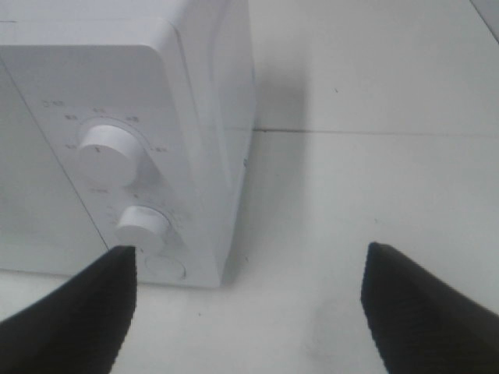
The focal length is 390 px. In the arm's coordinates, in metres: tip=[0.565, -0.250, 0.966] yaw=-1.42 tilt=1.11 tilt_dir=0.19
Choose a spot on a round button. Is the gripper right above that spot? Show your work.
Round button: at (111, 153)
Where the gripper would land: below the picture
Offset right in the picture ≈ -0.084 m
Offset up in the picture ≈ 0.108 m
Picture right, in the arm's axes = (cos(yaw), sin(yaw)) = (cos(-1.42), sin(-1.42)) = (0.150, -0.989)
Picture up, in the arm's axes = (-sin(yaw), cos(yaw)) = (0.989, 0.150)
Move = offset right * picture right + offset up * picture up = -0.084 * (0.150, -0.989) + 0.108 * (0.989, 0.150) = (0.094, 0.099) m
New position = tip + move = (0.565, -0.250) + (0.094, 0.099) = (0.659, -0.151) m
Length of the move = sqrt(0.094^2 + 0.099^2) = 0.137 m
Lined up (within 0.02 m)? 0.137 >= 0.02, so no
